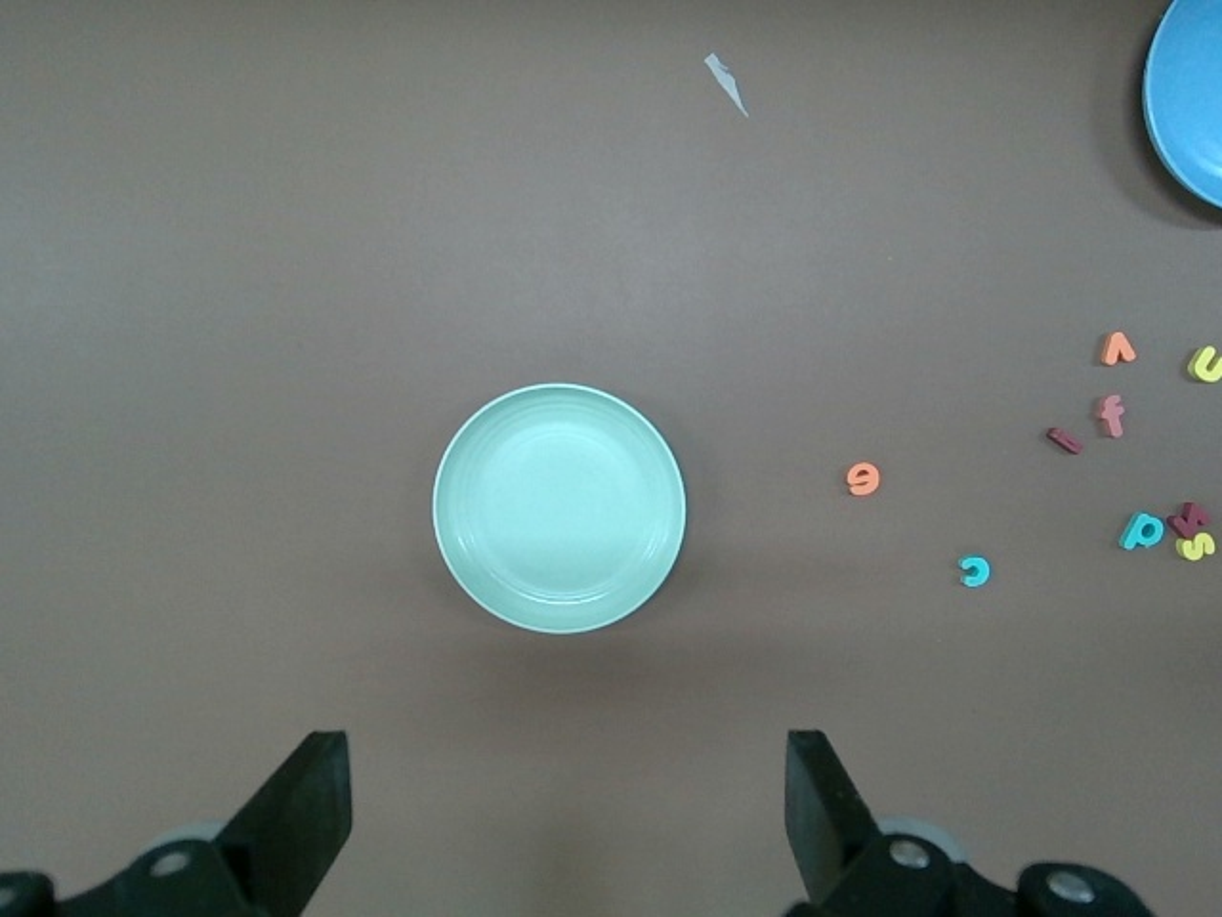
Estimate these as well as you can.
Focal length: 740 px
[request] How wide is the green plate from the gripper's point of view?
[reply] About 0.195 metres.
